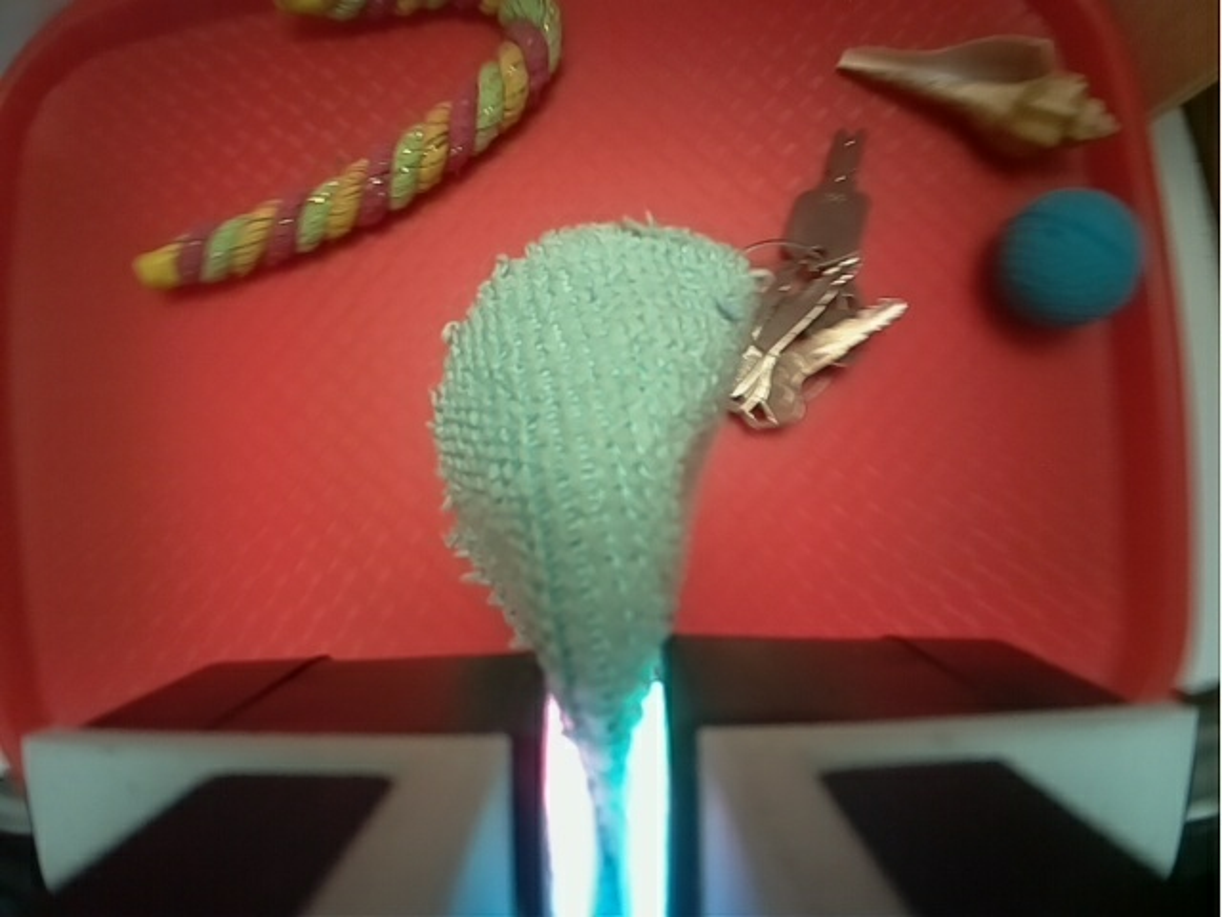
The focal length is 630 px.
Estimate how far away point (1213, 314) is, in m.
0.201
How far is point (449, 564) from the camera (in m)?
0.203
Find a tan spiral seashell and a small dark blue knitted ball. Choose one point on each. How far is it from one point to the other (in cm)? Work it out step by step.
Tan spiral seashell: pixel (982, 90), depth ≈ 19.0 cm
Small dark blue knitted ball: pixel (1066, 255), depth ≈ 17.4 cm
Difference in the image plane ≈ 6.1 cm
Depth difference = 19.0 - 17.4 = 1.6 cm
Distance = √(difference in the image plane² + depth difference²) = √(6.1² + 1.6²) = 6.3 cm
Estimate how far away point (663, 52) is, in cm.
20.1
